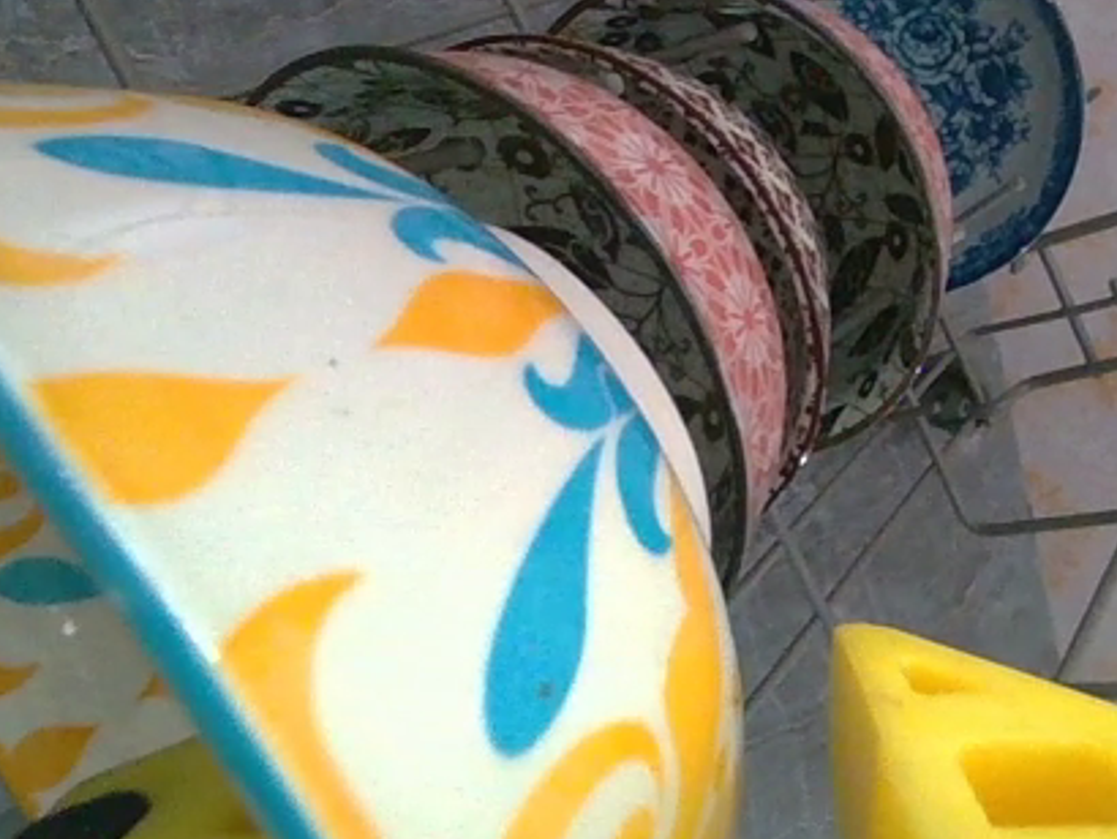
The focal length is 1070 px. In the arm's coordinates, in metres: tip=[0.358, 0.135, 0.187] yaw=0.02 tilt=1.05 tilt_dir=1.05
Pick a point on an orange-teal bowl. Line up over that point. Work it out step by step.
Orange-teal bowl: pixel (301, 450)
Spot straight below the gripper: (120, 694)
Error right in the image ≈ -0.046 m (as if seen from straight overhead; perspective puts the point's pixel right of the landing spot)
Error up in the image ≈ 0.010 m
Image right, in the arm's axes = (cos(yaw), sin(yaw)) = (cos(0.02), sin(0.02)) = (1.000, 0.020)
Image up, in the arm's axes = (-sin(yaw), cos(yaw)) = (-0.020, 1.000)
Move = error right * image right + error up * image up = -0.046 * (1.000, 0.020) + 0.010 * (-0.020, 1.000) = (-0.046, 0.009) m
New position = tip + move = (0.358, 0.135) + (-0.046, 0.009) = (0.312, 0.144) m
Distance to move = sqrt((-0.046)^2 + 0.009^2) = 0.047 m
Lined up before moving (within 0.02 m)? 0.047 >= 0.02, so no
